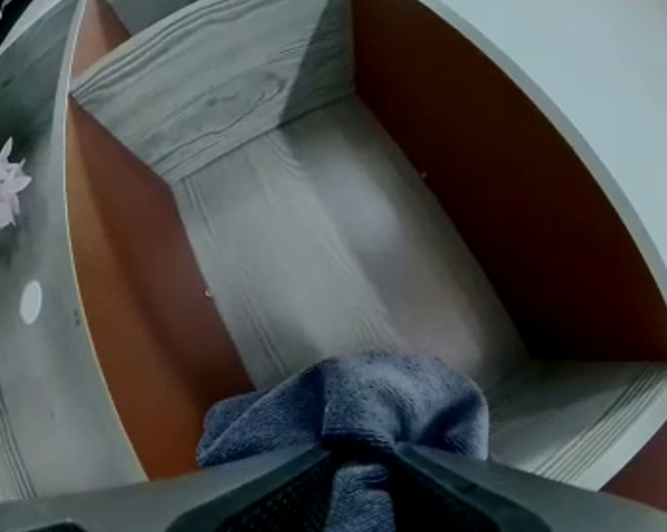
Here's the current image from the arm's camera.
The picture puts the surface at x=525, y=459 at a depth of nine centimetres.
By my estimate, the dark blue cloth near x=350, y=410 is nine centimetres from the camera.
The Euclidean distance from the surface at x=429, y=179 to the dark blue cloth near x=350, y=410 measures twenty centimetres.
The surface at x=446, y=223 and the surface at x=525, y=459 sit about eighteen centimetres from each other.
